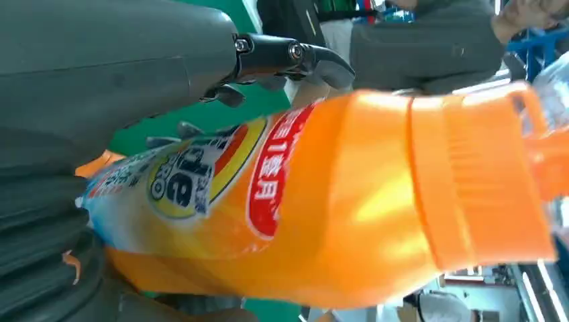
From this vantage point, how far off is the point at (146,126)? A rough figure will do. Spell it out.
Answer: four hundred eleven millimetres
